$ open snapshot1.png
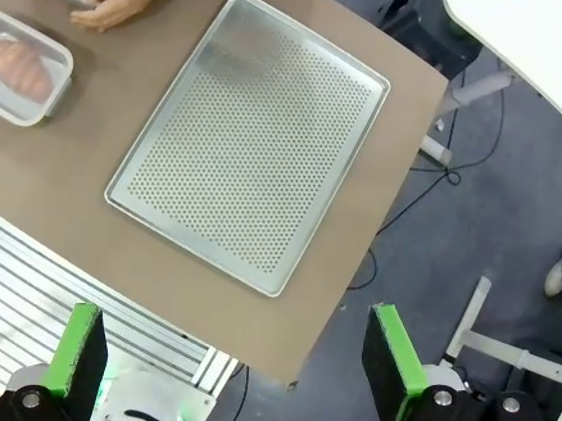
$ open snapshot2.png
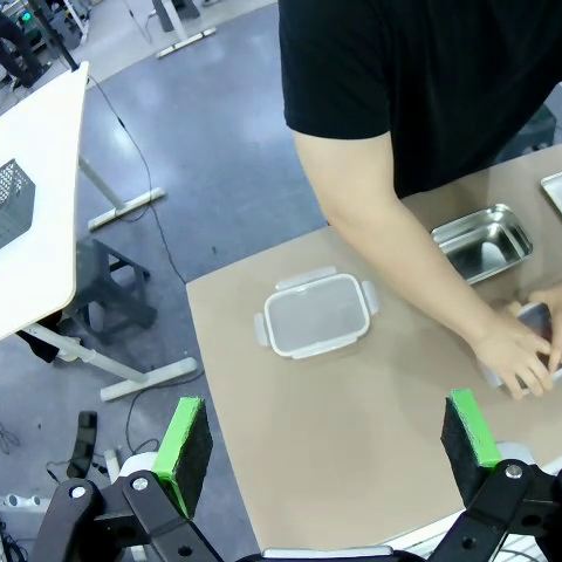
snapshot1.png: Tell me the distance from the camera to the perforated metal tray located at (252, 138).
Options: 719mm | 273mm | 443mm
719mm
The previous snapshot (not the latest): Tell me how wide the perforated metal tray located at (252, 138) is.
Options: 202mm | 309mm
309mm
